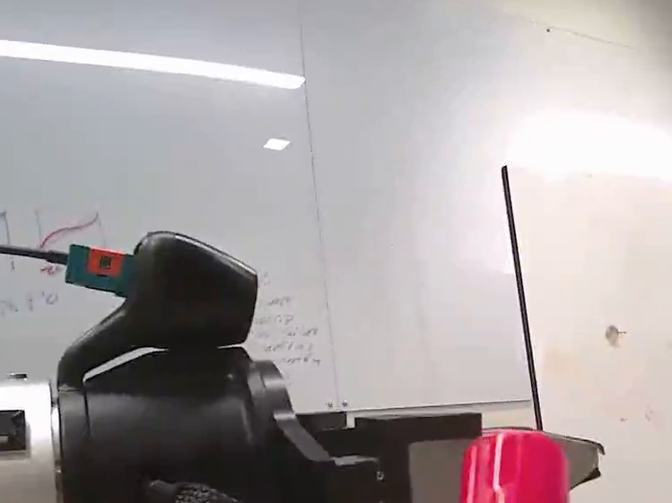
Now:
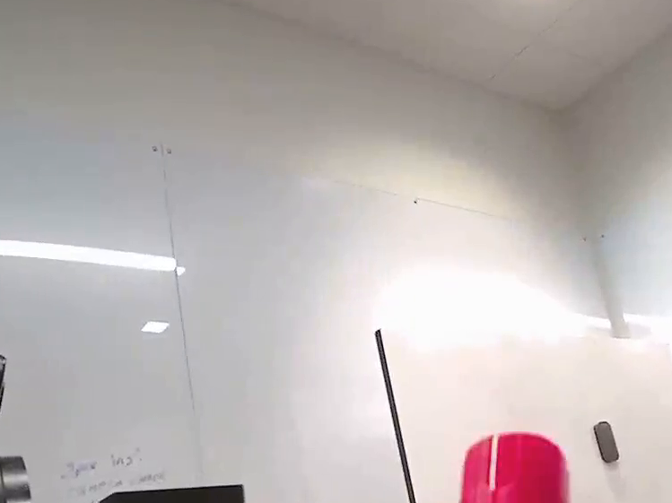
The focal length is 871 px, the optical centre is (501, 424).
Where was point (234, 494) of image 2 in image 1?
[473, 422]
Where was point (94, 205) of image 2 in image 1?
[225, 24]
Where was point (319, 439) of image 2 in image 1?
[441, 274]
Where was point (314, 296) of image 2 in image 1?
[439, 124]
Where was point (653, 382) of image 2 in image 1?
out of view
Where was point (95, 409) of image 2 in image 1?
[224, 231]
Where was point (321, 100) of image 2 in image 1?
out of view
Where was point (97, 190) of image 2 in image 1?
[228, 8]
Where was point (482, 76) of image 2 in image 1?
out of view
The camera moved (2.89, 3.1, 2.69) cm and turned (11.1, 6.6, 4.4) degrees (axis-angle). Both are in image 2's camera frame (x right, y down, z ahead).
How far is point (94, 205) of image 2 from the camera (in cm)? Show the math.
Same point in image 1: (225, 24)
Lens distortion: too large to triangulate
Depth: about 213.6 cm
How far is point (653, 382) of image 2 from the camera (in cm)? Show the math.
Same point in image 1: out of view, so can't triangulate
Depth: about 290.3 cm
